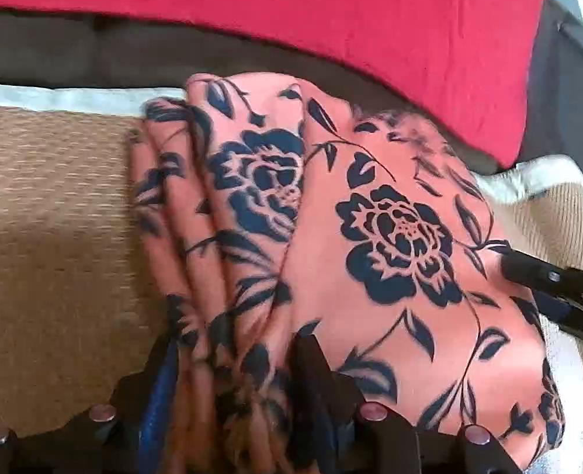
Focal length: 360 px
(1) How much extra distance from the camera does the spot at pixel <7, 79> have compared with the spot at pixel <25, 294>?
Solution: About 88 millimetres
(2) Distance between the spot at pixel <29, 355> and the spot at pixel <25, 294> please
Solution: About 29 millimetres
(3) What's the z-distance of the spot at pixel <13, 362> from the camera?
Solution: About 111 millimetres
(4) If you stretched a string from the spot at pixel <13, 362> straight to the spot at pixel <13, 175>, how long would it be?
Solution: About 105 millimetres
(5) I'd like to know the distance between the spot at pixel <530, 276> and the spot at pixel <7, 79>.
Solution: About 412 millimetres
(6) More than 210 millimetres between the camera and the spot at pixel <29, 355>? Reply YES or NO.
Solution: NO
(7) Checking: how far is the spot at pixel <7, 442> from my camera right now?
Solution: About 51 millimetres
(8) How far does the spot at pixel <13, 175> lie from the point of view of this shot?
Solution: About 152 millimetres
